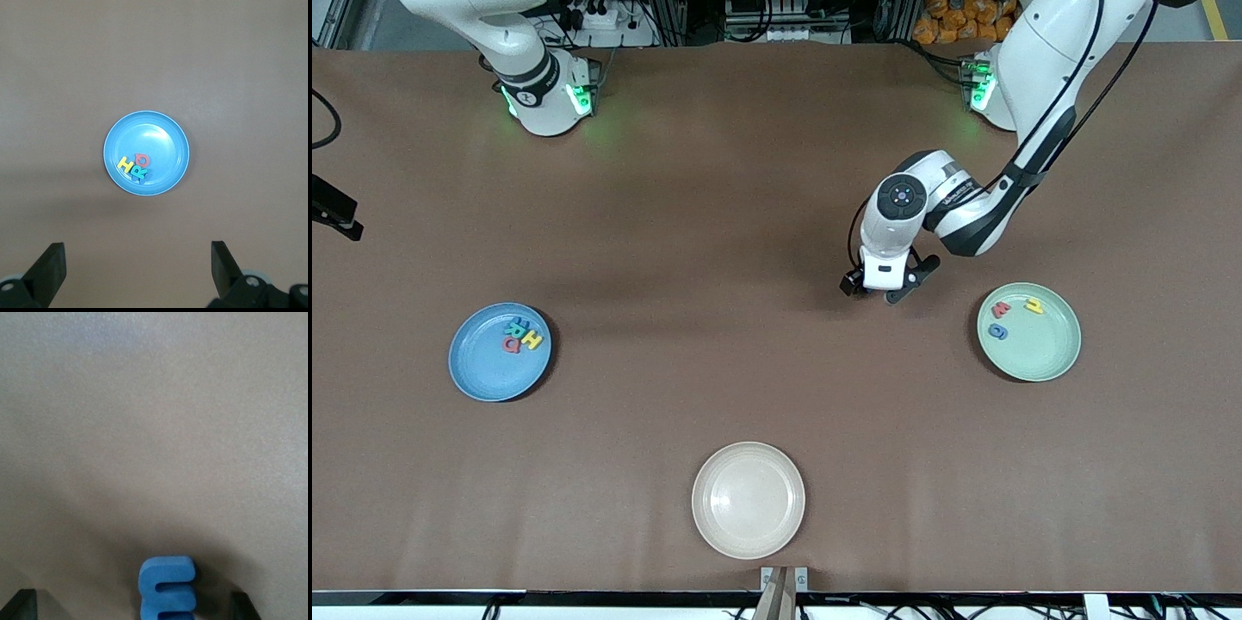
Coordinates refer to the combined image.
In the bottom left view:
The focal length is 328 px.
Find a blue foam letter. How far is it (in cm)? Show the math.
Location: (169, 601)
Edge pixels: (141, 599), (196, 597)
Size in the image = sqrt((196 - 141)^2 + (599 - 597)^2) = 55 px
Physical size ≈ 2.3 cm
Distance from the camera = focal length * physical size / size in the image = 328 * 2.3 / 55 = 13.7 cm
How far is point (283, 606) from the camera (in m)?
0.142
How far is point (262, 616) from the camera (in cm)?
14.4
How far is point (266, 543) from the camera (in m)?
0.136
